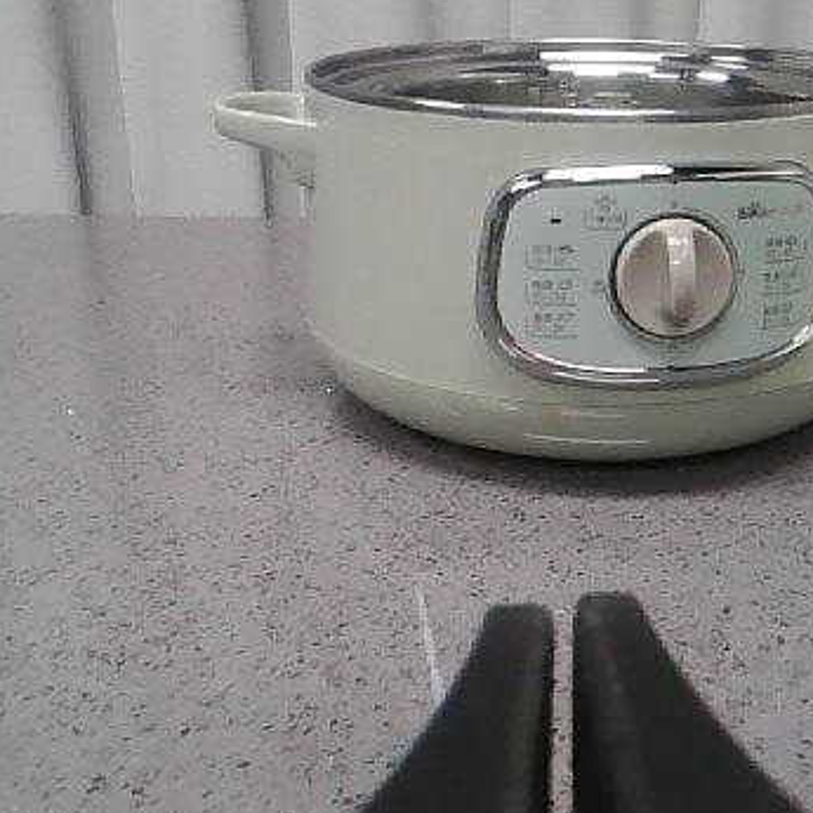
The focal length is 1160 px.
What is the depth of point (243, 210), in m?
0.809
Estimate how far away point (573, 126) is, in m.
0.372
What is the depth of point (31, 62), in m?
0.775
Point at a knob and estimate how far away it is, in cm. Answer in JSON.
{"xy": [670, 279], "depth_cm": 37.4}
